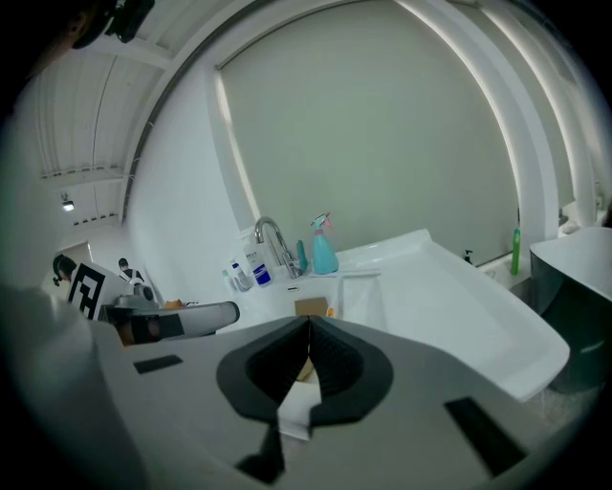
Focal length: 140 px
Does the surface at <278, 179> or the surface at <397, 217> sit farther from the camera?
the surface at <278, 179>
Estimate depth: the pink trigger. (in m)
0.49 m
